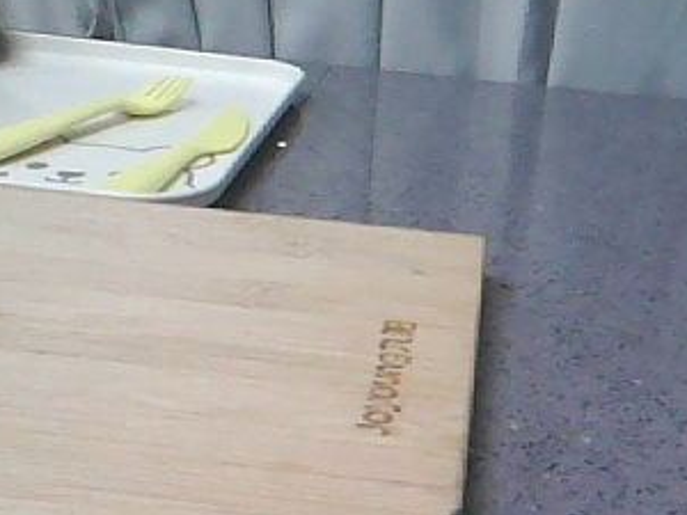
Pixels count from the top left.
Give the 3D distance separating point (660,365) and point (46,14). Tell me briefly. Roughly 56.7 cm.
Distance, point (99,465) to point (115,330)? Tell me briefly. Close to 7.3 cm.
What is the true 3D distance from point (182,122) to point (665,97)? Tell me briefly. Roughly 33.6 cm.
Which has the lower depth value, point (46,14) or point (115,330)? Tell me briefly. Going with point (115,330).
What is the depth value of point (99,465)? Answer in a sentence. That's 26.3 cm.
